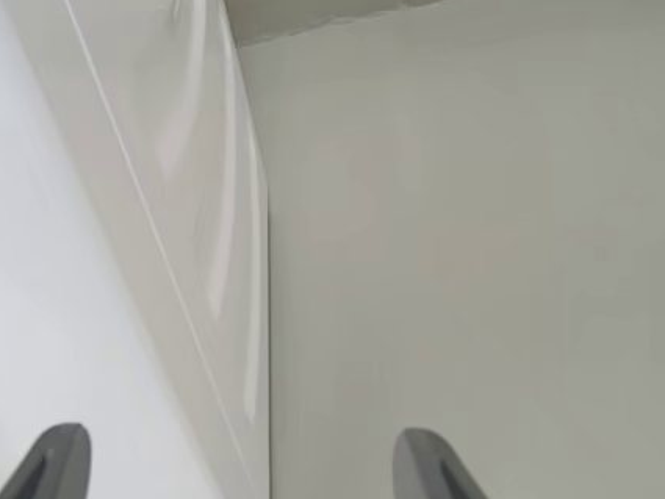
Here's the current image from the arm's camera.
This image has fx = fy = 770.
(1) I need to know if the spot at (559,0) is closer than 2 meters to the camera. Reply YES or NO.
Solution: YES.
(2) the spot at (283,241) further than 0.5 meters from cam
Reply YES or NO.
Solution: YES.
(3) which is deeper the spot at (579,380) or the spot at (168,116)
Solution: The spot at (579,380).
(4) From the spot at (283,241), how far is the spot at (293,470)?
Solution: 0.232 meters.
